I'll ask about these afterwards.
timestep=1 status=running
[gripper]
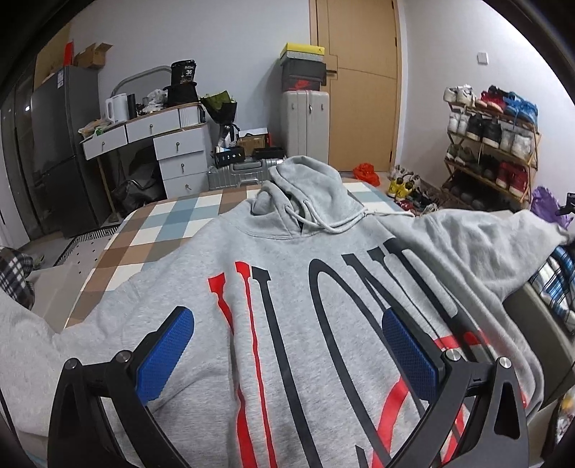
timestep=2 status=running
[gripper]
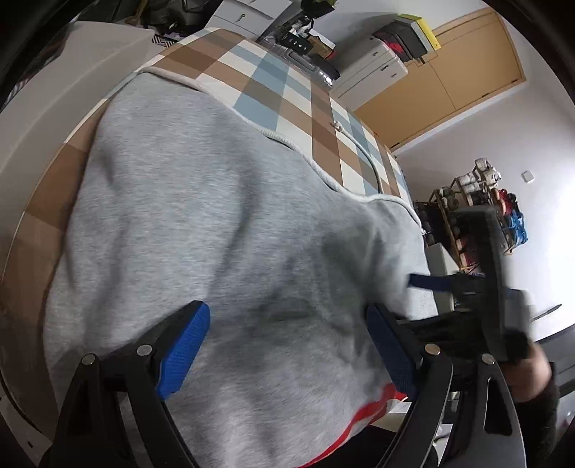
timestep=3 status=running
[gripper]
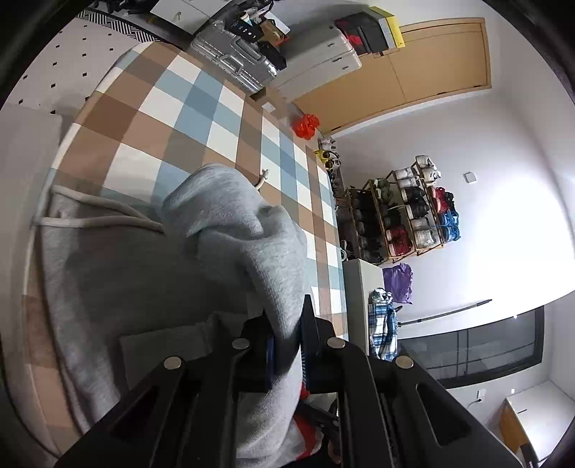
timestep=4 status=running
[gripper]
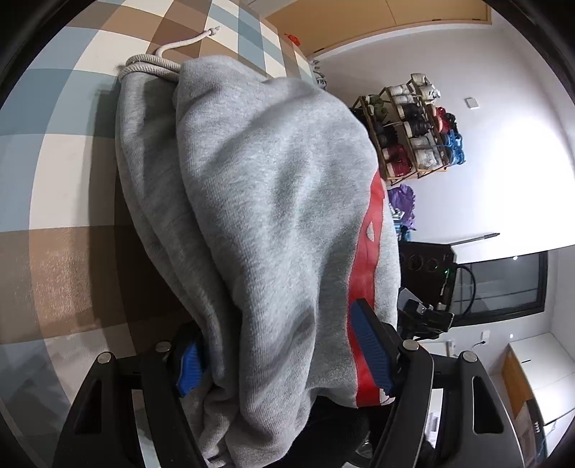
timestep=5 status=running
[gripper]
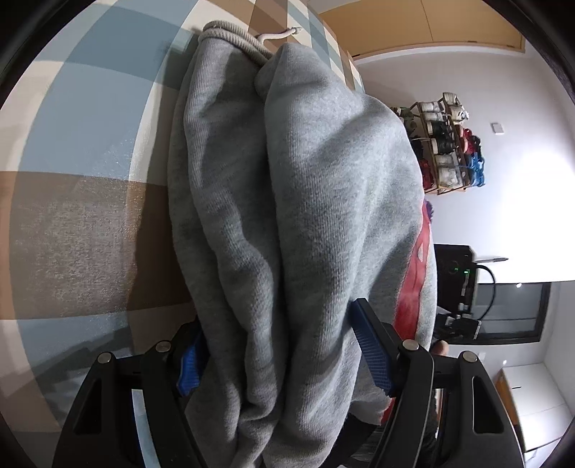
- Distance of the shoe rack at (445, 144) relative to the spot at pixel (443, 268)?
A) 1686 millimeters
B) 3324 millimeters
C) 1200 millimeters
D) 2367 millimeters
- C) 1200 millimeters
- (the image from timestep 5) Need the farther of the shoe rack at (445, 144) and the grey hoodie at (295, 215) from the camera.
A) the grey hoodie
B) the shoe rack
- B) the shoe rack
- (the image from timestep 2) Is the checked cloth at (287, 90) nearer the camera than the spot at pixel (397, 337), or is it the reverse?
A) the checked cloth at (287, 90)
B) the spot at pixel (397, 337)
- B) the spot at pixel (397, 337)
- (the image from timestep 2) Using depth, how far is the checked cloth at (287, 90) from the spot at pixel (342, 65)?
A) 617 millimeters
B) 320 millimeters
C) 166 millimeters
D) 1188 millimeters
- D) 1188 millimeters
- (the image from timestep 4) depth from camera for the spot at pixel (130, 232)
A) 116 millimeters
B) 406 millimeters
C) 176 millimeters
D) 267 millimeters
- A) 116 millimeters
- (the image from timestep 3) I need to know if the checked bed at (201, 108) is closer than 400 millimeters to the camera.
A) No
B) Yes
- B) Yes
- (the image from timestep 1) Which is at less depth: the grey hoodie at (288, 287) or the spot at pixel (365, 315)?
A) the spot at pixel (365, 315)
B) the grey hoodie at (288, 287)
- A) the spot at pixel (365, 315)
